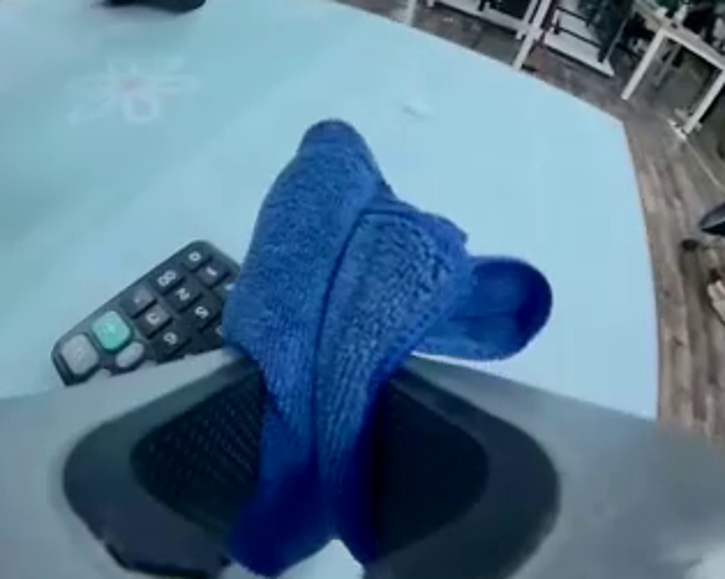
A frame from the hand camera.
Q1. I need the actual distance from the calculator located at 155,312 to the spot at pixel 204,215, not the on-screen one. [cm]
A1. 8.8

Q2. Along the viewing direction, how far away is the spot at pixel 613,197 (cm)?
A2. 36.3

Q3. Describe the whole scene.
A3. A gripper with dark pads holds a folded blue cloth over a light blue tabletop. A dark keypad device with one green button lies on the table, and a wooden-looking floor with white furniture legs is visible in the background.

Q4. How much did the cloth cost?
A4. The photo gives no way to tell what the cloth cost.

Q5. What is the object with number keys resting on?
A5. It is resting on the light blue tabletop.

